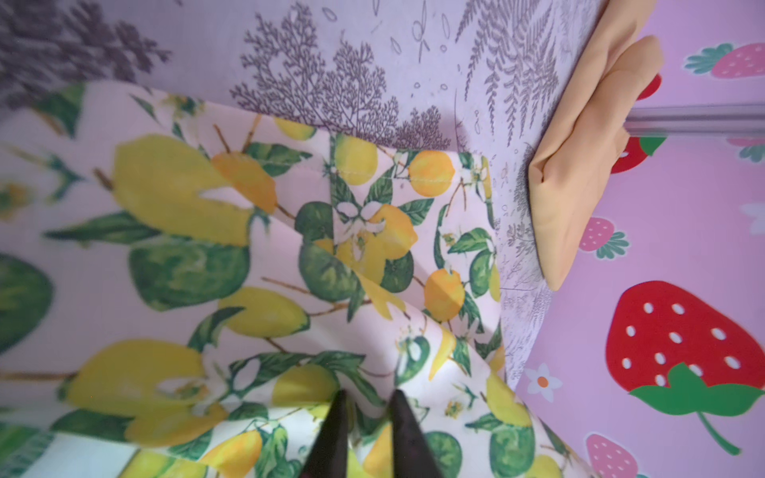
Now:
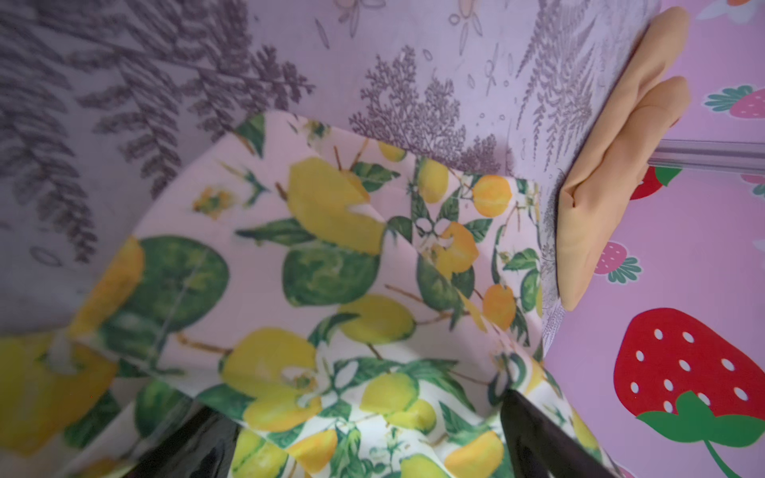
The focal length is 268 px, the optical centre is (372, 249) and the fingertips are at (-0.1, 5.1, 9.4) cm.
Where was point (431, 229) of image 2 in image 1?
[357, 213]
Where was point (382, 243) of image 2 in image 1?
[250, 232]
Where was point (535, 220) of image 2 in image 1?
[485, 196]
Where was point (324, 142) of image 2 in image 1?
[198, 121]
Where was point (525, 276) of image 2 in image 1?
[475, 258]
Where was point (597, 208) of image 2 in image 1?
[568, 182]
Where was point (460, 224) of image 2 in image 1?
[394, 206]
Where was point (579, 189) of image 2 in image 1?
[548, 163]
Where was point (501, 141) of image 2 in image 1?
[446, 113]
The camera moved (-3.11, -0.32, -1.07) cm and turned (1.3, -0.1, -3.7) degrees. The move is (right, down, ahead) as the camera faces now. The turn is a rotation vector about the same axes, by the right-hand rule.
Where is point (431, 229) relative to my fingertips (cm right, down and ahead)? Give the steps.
Same point in image 1: (357, 213)
Lens distortion: small
Corrected for the turn = (357, 213) rotated by (-1.3, 0.1, 3.7) degrees = (360, 218)
Shift in x = 360 - 431 = -71 px
Pixels from centre = 360 - 372 = -12 px
Depth = (focal length * move right - pixels from centre * move ahead) / shift = (268 * (-3.11) - (-12) * (-1.07)) / (-71) = (-833.48 - 12.84) / (-71) = -846.32 / (-71) = 11.9 cm
Right of the camera = (x - centre x) * depth / focal length = (431 - 372) * 11.9 / 268 = 2.6 cm
Down from the camera = (y - centre y) * depth / focal length = (229 - 249) * 11.9 / 268 = -0.9 cm
From the fingertips = (right, down, depth) - fingertips = (2.6, -0.9, 11.9) - (-0.1, 5.1, 9.4) = (2.7, -6.0, 2.5) cm
Would the fingertips close on that exact spot? no
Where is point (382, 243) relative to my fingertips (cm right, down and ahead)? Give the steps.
Same point in image 1: (250, 232)
Lens distortion: small
Corrected for the turn = (250, 232) rotated by (-1.3, 0.1, 3.7) degrees = (252, 230)
Shift in x = 252 - 382 = -130 px
Pixels from centre = 252 - 372 = -120 px
Depth = (focal length * move right - pixels from centre * move ahead) / shift = (268 * (-3.11) - (-120) * (-1.07)) / (-130) = (-833.48 - 128.4) / (-130) = -961.88 / (-130) = 7.4 cm
Right of the camera = (x - centre x) * depth / focal length = (382 - 372) * 7.4 / 268 = 0.3 cm
Down from the camera = (y - centre y) * depth / focal length = (243 - 249) * 7.4 / 268 = -0.2 cm
From the fingertips = (right, down, depth) - fingertips = (0.3, -0.2, 7.4) - (-0.1, 5.1, 9.4) = (0.4, -5.3, -2.0) cm
Would the fingertips close on that exact spot? no
